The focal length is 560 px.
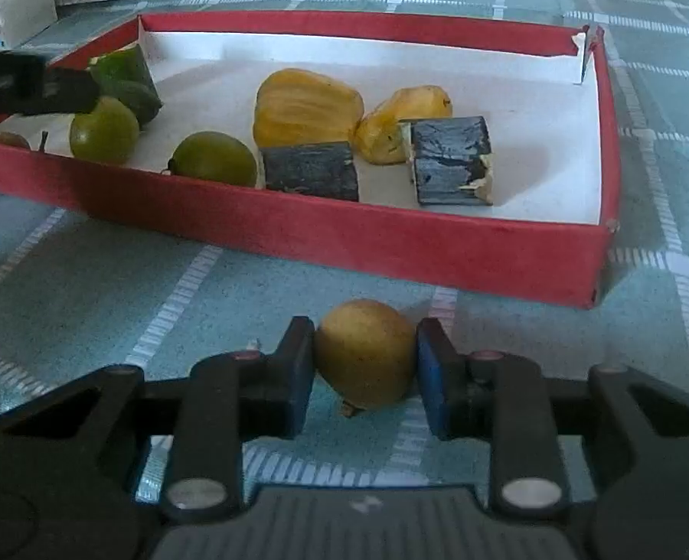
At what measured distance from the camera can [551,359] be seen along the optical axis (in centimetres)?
16.7

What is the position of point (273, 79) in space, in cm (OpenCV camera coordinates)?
(-3.3, -9.0, 24.7)

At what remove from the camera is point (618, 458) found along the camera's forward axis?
0.231 ft

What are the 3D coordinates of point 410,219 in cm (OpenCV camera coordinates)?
(2.0, -1.8, 17.0)

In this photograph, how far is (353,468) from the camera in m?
0.145

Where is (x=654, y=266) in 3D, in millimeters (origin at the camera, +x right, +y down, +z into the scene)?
(115, -2, 192)

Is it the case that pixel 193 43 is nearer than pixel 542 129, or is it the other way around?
pixel 542 129

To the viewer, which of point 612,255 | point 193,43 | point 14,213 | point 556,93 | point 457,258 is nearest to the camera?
point 457,258

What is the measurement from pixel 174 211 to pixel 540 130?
177mm

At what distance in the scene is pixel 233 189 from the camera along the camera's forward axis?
18.5 cm

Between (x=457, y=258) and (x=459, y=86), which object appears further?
(x=459, y=86)

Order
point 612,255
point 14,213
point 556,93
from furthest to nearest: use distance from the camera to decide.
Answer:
point 556,93 → point 14,213 → point 612,255

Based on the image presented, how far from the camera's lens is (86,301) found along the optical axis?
199 mm

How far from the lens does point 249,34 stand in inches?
13.72

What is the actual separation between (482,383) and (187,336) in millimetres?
117

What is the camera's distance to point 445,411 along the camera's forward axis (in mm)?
98

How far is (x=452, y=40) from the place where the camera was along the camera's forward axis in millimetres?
310

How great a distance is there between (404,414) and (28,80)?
14.8cm

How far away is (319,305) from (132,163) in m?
0.138

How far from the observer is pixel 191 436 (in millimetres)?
73

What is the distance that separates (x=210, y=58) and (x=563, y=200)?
0.853 ft

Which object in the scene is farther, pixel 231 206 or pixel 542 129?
pixel 542 129

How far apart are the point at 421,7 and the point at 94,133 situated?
30.6 cm
